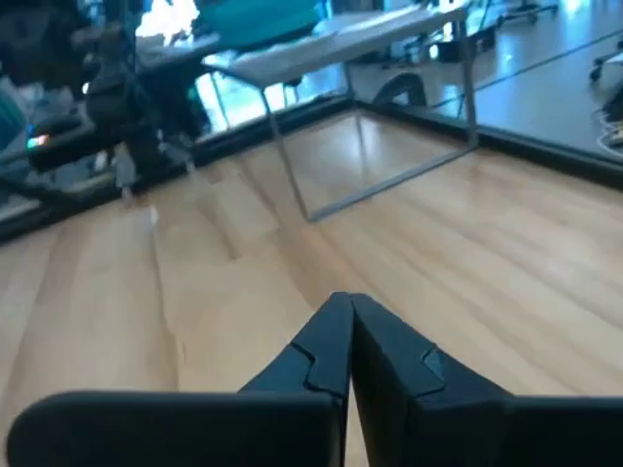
Which one is less deep in the scene, the spot at (24, 336) or the spot at (617, 367)? Answer: the spot at (617, 367)
In terms of distance from the camera, does the spot at (406, 300) exceed the spot at (563, 84)? (Y/N) Answer: N
What's the front-to-back distance from the spot at (578, 341) to the spot at (501, 302), relative to the camera, in meters? Roughly is fine. Answer: about 0.04m
Determine the distance from the spot at (563, 84) to the spot at (501, 302). Give it in meters. Roughly is fine. Answer: about 3.32m
Roughly how far is the spot at (425, 350) from the spot at (617, 367) in the actual scene, in meters? Roughly is fine. Answer: about 0.22m
Give the depth of the spot at (425, 350) relative to the camera. Give it in meters. Roughly is fine. Answer: about 0.07m
The spot at (24, 336) from the spot at (578, 341), distance, in meters? Roughly is fine. Answer: about 0.46m
